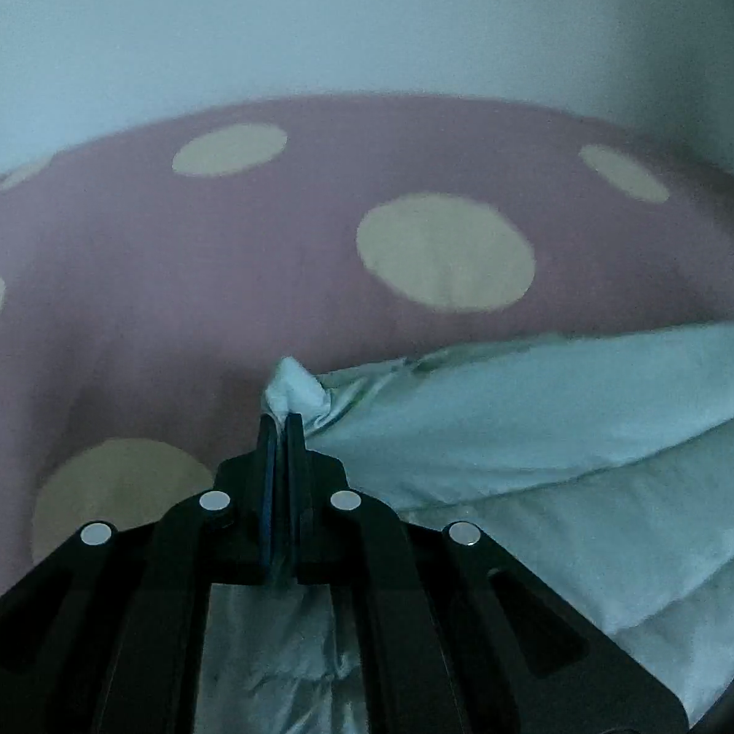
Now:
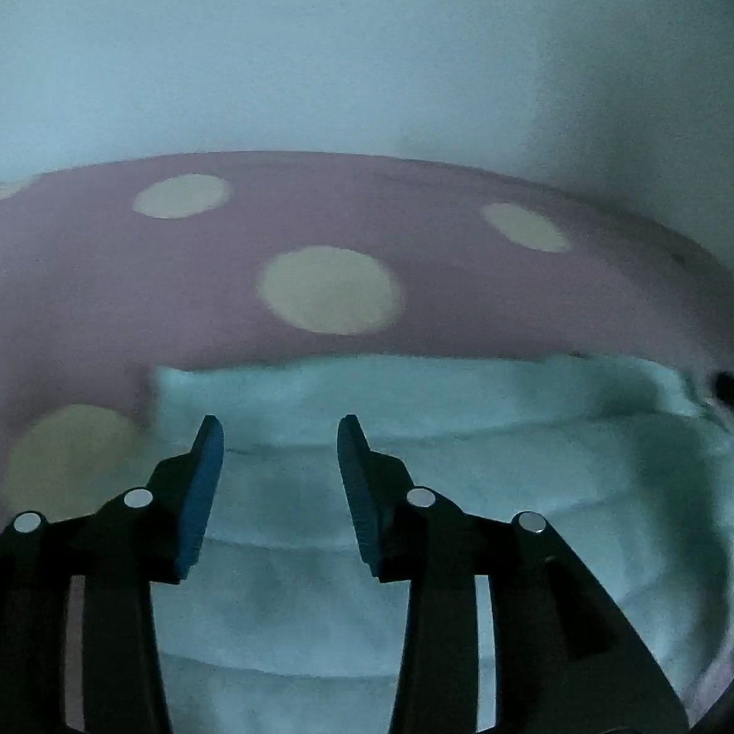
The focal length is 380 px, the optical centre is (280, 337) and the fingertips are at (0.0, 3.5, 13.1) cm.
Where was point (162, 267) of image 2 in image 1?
[218, 235]
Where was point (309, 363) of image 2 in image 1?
[469, 355]
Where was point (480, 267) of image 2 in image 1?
[601, 218]
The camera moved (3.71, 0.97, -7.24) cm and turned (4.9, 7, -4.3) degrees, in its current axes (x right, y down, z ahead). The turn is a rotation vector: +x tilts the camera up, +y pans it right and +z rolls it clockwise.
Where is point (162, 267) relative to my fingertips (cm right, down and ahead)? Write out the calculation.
Match in image 1: (218, 235)
Lens distortion: too large to triangulate
Estimated depth ≈ 31.0 cm
Right of the camera ≈ -10.1 cm
Down from the camera ≈ -5.9 cm
Offset = (right, down, depth) − fingertips = (-10.1, -5.9, 31.0) − (0.0, 3.5, 13.1) = (-10.1, -9.4, 17.9) cm
Between the fingers? no
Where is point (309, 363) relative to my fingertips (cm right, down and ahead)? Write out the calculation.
Match in image 1: (469, 355)
Lens distortion: too large to triangulate
Estimated depth ≈ 22.0 cm
Right of the camera = (x − centre x) × depth ÷ focal length = (309 − 280) × 22.0 ÷ 380 = 1.7 cm
Down from the camera = (y − centre y) × depth ÷ focal length = (363 − 337) × 22.0 ÷ 380 = 1.5 cm
Offset = (right, down, depth) − fingertips = (1.7, 1.5, 22.0) − (0.0, 3.5, 13.1) = (1.7, -2.0, 8.9) cm
Between the fingers? no
